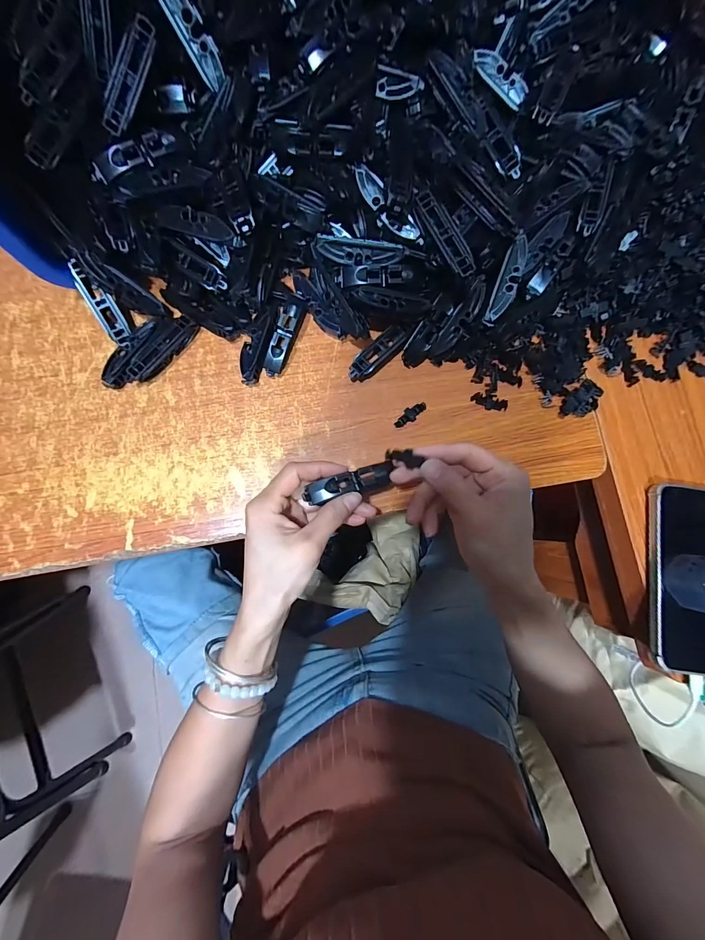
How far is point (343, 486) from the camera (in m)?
0.268
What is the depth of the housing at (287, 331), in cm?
33.9
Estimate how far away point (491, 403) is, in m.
0.350
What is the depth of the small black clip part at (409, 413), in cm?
34.7
